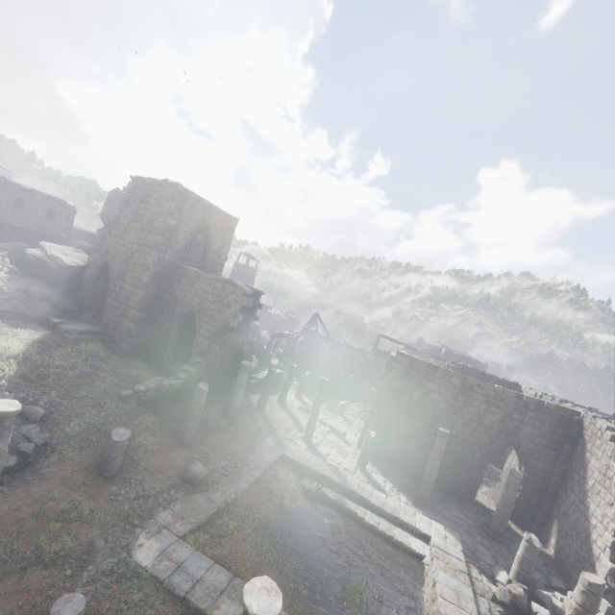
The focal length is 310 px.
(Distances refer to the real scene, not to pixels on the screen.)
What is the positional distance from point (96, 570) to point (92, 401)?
6.66m

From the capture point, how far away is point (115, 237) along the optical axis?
64.4 feet

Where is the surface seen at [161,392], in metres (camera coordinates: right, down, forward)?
(-6.98, 4.08, 14.75)

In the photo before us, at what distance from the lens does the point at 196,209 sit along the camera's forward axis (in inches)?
775

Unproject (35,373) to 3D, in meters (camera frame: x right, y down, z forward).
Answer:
(-10.85, 2.62, 12.25)

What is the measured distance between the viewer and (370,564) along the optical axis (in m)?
11.2

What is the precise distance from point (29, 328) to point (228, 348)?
10255mm

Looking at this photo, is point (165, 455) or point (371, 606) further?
point (165, 455)

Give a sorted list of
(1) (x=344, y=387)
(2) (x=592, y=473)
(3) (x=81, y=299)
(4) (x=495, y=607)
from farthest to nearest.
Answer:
(1) (x=344, y=387)
(3) (x=81, y=299)
(2) (x=592, y=473)
(4) (x=495, y=607)

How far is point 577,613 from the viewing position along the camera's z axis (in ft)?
27.4

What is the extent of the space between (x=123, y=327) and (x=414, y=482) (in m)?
19.6

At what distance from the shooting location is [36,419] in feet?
34.6

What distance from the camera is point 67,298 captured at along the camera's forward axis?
2022 centimetres

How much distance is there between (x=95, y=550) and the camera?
8.02 meters

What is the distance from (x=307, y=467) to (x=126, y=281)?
15.1 m

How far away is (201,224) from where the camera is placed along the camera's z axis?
20266 millimetres

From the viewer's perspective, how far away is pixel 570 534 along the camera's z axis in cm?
1408

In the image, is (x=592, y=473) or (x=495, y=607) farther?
(x=592, y=473)

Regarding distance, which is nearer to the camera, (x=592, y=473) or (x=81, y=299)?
(x=592, y=473)

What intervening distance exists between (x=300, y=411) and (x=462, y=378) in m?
11.3

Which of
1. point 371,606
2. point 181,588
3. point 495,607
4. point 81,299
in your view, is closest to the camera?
point 181,588

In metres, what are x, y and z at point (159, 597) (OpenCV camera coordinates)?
(-3.62, 7.06, 7.49)

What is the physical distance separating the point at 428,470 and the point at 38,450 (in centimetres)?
1660
